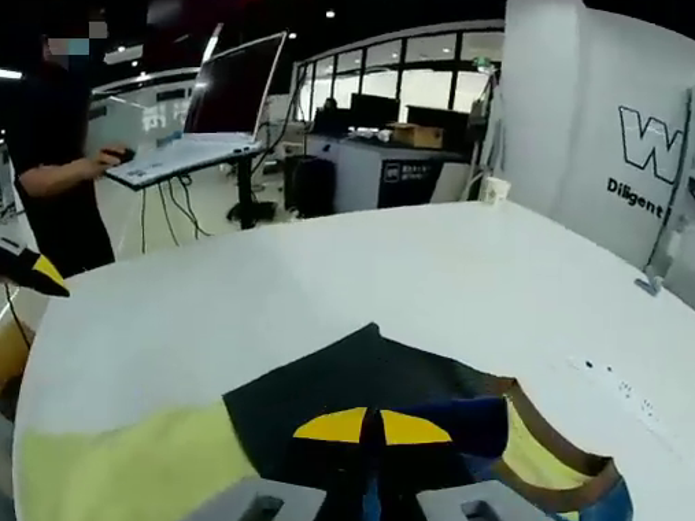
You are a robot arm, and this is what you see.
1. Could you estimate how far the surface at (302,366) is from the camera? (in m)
0.303 m
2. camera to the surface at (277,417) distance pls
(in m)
0.236 m
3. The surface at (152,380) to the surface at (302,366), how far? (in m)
0.193 m
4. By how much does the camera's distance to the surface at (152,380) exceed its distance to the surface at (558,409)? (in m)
0.048 m
